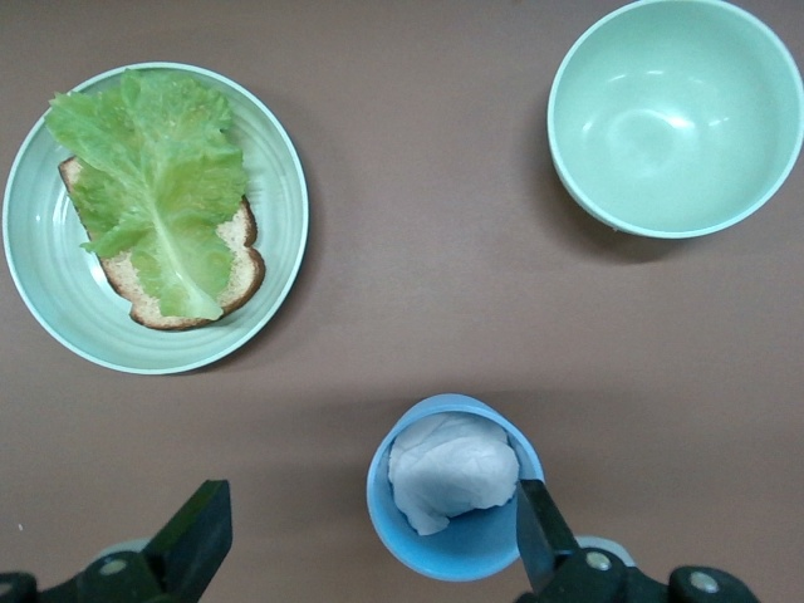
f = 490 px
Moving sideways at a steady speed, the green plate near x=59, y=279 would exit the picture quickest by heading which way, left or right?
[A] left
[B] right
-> A
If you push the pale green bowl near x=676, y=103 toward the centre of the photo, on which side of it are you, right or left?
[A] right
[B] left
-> A
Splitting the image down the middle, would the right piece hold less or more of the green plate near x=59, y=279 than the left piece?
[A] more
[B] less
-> B
